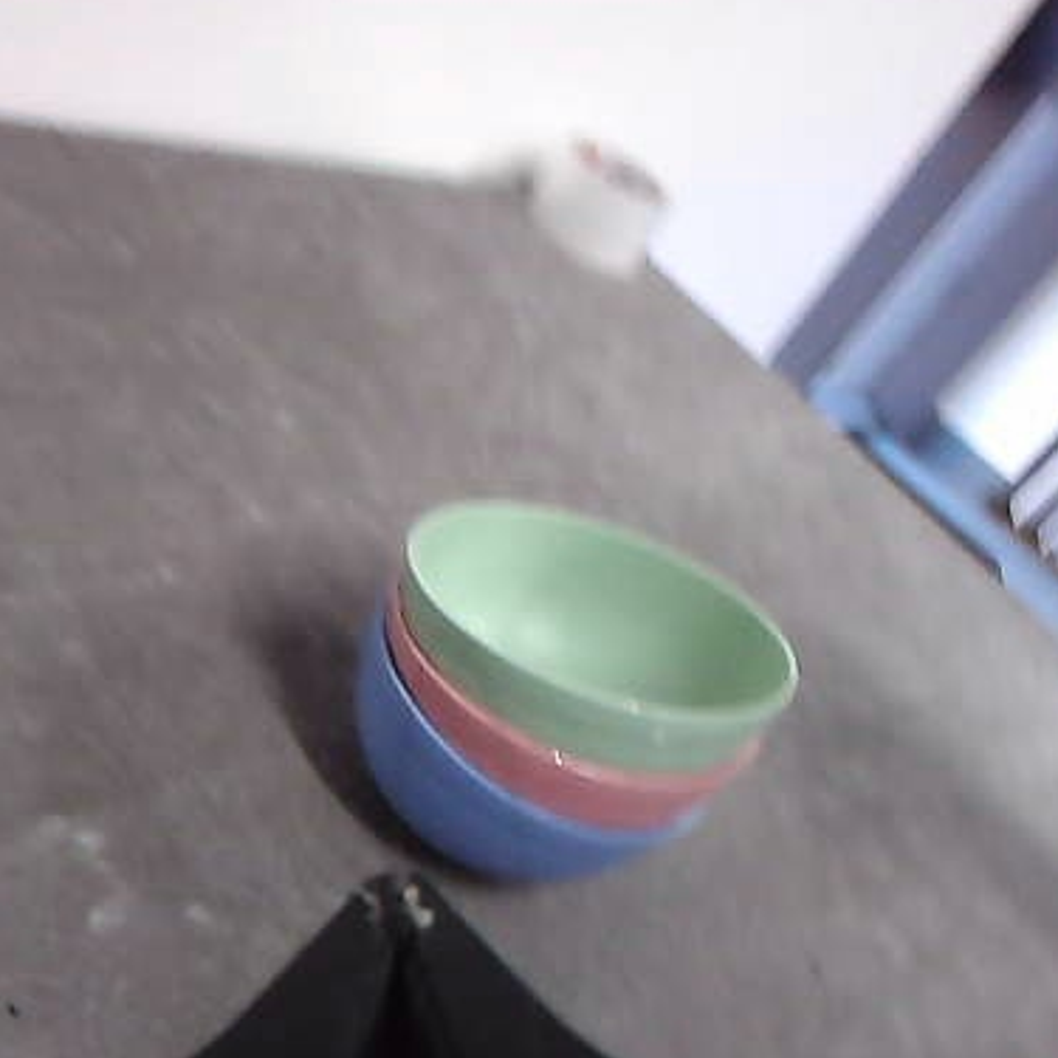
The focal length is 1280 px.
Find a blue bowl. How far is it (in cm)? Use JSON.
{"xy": [478, 825], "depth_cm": 45.4}
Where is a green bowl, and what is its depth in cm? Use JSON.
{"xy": [616, 650], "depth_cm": 55.4}
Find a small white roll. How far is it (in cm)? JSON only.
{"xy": [596, 204], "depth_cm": 106.3}
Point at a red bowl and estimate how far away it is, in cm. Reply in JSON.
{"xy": [605, 797], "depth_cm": 43.0}
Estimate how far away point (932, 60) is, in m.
1.352
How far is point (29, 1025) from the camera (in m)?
0.383
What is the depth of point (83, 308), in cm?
68.2
